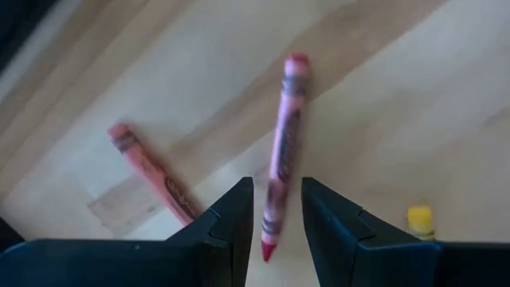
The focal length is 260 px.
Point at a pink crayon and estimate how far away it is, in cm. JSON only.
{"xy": [296, 79], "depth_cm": 9.8}
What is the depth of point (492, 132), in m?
0.094
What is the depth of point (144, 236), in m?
0.132
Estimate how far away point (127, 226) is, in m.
0.132
